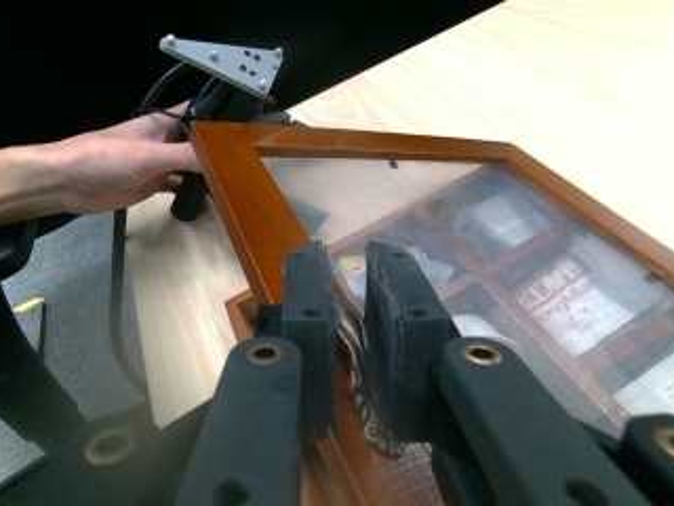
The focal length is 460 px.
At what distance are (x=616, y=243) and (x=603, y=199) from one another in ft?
0.270

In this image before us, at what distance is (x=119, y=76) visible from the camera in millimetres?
805

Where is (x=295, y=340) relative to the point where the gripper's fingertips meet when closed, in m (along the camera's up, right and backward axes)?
(-0.009, -0.008, 0.034)

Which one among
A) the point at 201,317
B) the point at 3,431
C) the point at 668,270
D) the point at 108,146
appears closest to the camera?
the point at 668,270

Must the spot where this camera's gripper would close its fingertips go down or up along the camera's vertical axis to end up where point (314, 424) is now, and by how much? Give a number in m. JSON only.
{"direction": "down", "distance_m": 0.025}

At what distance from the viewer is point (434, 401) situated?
78 millimetres

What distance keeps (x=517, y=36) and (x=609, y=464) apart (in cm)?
50.8

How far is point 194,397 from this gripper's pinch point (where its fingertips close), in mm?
224

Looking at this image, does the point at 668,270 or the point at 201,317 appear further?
the point at 201,317

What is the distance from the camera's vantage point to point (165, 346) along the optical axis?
328 mm

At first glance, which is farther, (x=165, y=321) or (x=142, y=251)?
(x=142, y=251)

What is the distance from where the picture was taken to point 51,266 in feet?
5.234

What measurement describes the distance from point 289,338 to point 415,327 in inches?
0.85

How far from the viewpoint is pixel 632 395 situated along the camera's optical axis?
0.616 feet

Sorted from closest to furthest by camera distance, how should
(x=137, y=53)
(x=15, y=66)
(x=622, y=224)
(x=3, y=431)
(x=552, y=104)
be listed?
(x=622, y=224)
(x=552, y=104)
(x=15, y=66)
(x=137, y=53)
(x=3, y=431)

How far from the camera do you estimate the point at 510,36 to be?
0.477 meters

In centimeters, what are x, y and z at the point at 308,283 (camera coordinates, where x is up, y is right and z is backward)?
(-0.6, -0.6, -9.1)

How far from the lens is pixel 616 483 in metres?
0.050

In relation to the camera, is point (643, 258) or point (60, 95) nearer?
point (643, 258)

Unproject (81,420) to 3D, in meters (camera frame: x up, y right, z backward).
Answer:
(-0.188, -0.288, -0.492)

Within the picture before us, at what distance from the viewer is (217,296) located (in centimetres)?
34.7

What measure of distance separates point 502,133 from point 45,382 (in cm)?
48.9

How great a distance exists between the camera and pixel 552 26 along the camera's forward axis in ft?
1.537

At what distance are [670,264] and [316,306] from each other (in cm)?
22.0

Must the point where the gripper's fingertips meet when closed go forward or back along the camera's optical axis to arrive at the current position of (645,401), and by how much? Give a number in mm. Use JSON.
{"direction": "forward", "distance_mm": 74}

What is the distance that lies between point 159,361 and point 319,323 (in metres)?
0.280

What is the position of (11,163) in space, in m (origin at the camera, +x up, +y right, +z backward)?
(0.064, -0.234, -0.311)
